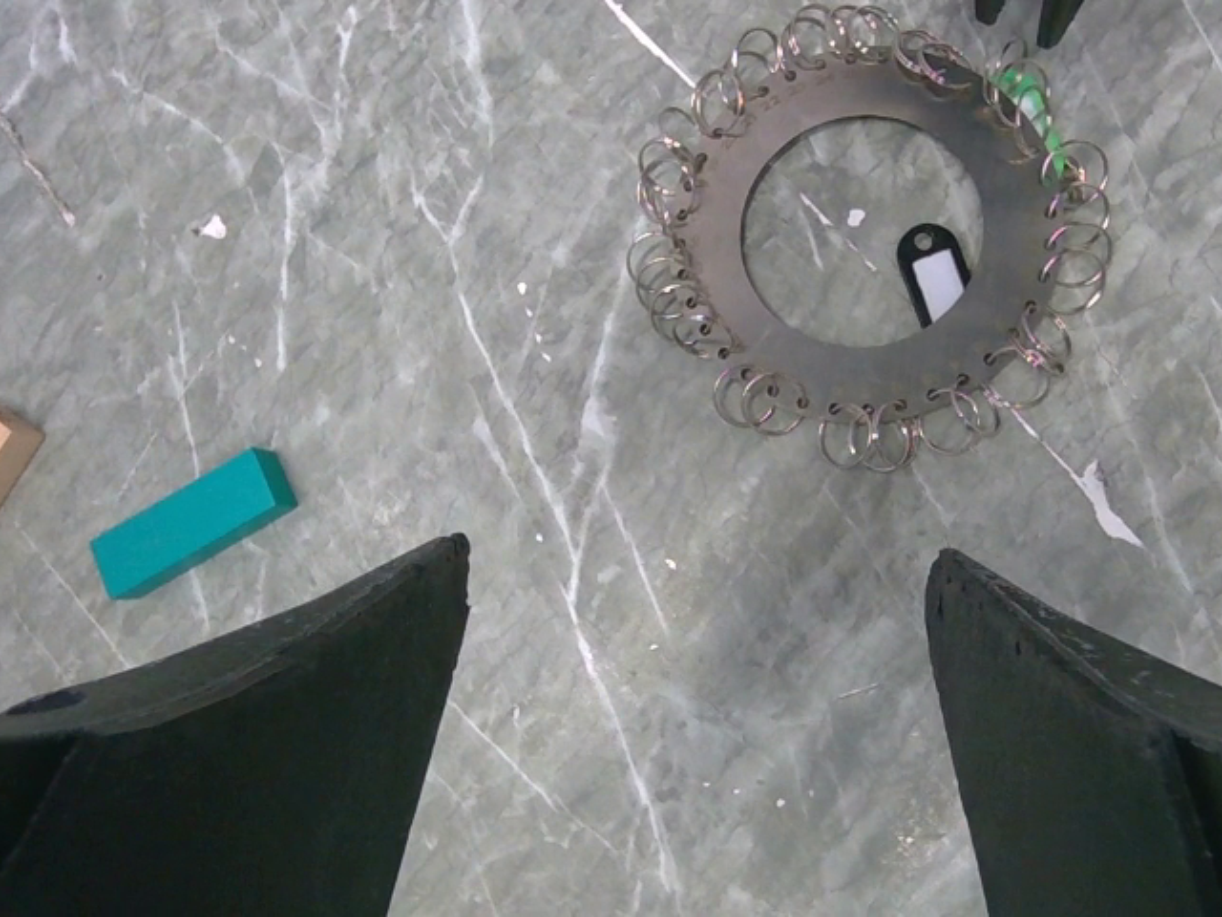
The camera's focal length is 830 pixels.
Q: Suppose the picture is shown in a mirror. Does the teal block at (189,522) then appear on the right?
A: yes
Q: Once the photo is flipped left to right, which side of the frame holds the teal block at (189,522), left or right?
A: right
